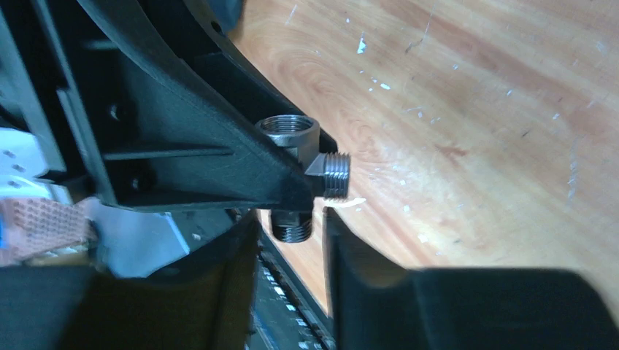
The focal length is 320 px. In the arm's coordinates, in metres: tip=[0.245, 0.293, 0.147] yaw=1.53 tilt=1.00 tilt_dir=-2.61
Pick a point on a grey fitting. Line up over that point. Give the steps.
Grey fitting: pixel (293, 130)
Going straight down, the gripper lands at: (407, 187)
Error right in the picture ~ 0.013 m, after correcting for the viewing angle (in raw pixels, the point is left of the landing spot)
Error up in the picture ~ 0.039 m
Picture right, in the arm's axes = (cos(yaw), sin(yaw)) = (cos(1.53), sin(1.53)) = (0.041, 0.999)
Picture up, in the arm's axes = (-sin(yaw), cos(yaw)) = (-0.999, 0.041)
Move = error right * picture right + error up * picture up = 0.013 * (0.041, 0.999) + 0.039 * (-0.999, 0.041) = (-0.038, 0.015) m
Goal = tip + move = (0.245, 0.293) + (-0.038, 0.015) = (0.207, 0.308) m
Distance to move = sqrt((-0.038)**2 + 0.015**2) = 0.041 m
Lined up to begin with (within 0.02 m)? 0.041 >= 0.02, so no
